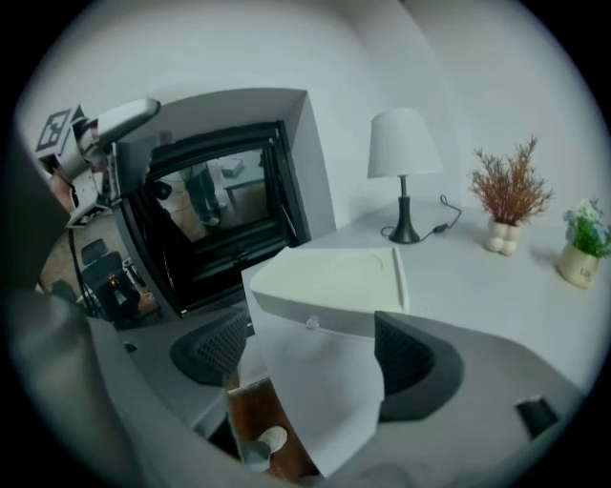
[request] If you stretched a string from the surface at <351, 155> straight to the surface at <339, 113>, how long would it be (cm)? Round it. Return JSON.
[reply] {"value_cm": 20}
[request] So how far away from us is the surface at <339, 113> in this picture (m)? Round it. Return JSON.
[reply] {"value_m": 0.49}
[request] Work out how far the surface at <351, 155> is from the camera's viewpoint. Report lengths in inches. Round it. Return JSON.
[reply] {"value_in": 22}
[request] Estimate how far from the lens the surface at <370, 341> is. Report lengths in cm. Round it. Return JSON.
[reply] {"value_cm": 16}
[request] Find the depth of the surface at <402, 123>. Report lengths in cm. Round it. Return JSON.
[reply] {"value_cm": 23}
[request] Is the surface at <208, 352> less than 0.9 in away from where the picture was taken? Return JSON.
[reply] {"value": false}
